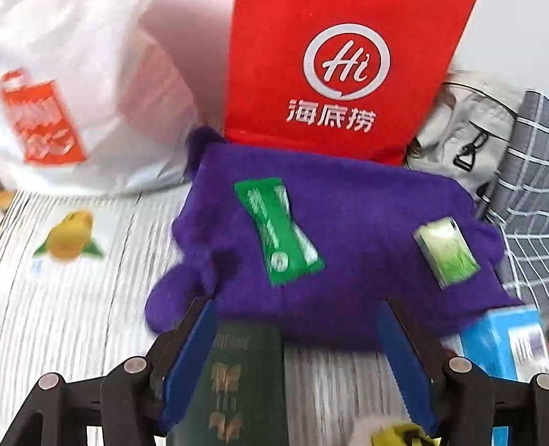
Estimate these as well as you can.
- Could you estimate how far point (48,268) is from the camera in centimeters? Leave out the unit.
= 26.1
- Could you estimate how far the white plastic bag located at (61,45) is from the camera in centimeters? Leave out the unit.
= 15.7
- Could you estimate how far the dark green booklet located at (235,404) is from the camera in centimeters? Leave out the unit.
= 17.5
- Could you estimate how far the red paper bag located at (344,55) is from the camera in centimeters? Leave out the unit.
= 26.3
